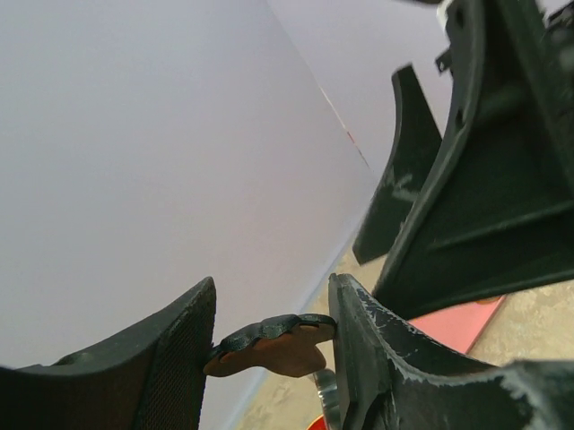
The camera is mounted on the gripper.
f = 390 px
* **which farther the point at (7, 105) or the point at (552, 78):** The point at (7, 105)
* **the point at (126, 385) depth estimate:** 2.5 in
* **closer: the point at (387, 273) or the point at (470, 313):** The point at (387, 273)
* **estimated depth of the point at (108, 243):** 24.5 in
